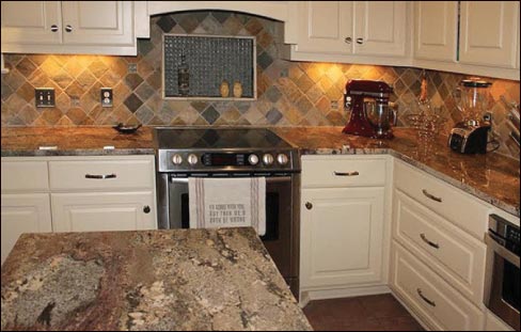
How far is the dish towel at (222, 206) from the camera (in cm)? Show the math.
Edges: (188, 206), (266, 206)
True span ≈ 34.4 cm
Span in the image = 266 - 188 = 78 px
Focal length ≈ 610 px
Distance = focal length * true span / span in the image = 610 * 34.4 / 78 = 269.0 cm
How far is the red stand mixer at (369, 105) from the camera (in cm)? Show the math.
Edges: (369, 79), (369, 137)
True span ≈ 29.2 cm
Span in the image = 137 - 79 = 58 px
Distance = focal length * true span / span in the image = 610 * 29.2 / 58 = 307.1 cm
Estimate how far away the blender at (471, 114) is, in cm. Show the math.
Edges: (477, 78), (466, 154)
True span ≈ 34.2 cm
Span in the image = sqrt((477 - 466)^2 + (154 - 78)^2) = 77 px
Distance = focal length * true span / span in the image = 610 * 34.2 / 77 = 270.9 cm
